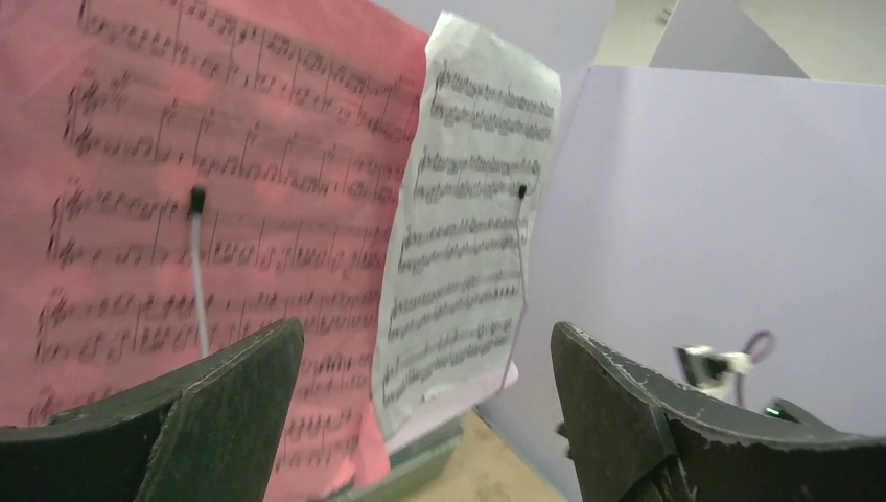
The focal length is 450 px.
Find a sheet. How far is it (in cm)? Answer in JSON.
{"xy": [453, 290], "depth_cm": 39.1}
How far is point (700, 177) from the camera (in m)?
0.834
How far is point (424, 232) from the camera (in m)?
0.336
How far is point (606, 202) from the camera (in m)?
0.986
